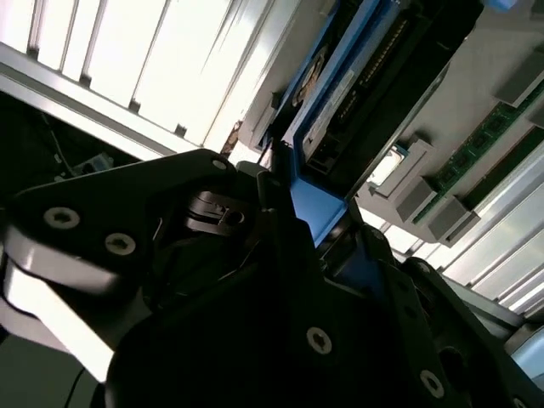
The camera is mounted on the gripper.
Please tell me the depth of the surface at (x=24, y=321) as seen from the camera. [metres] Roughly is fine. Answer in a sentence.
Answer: The z-distance from the camera to the surface at (x=24, y=321) is 0.07 metres.
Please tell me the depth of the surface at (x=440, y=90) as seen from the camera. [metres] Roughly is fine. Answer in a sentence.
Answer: The z-distance from the camera to the surface at (x=440, y=90) is 0.24 metres.
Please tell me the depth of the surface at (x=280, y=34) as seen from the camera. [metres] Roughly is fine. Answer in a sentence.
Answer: The z-distance from the camera to the surface at (x=280, y=34) is 0.23 metres.
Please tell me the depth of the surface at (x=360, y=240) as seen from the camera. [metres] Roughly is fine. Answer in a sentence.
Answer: The z-distance from the camera to the surface at (x=360, y=240) is 0.12 metres.
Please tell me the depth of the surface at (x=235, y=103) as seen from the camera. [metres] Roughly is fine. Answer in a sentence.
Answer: The z-distance from the camera to the surface at (x=235, y=103) is 0.26 metres.
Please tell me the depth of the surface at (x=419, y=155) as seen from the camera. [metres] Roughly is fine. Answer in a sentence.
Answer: The z-distance from the camera to the surface at (x=419, y=155) is 0.26 metres.
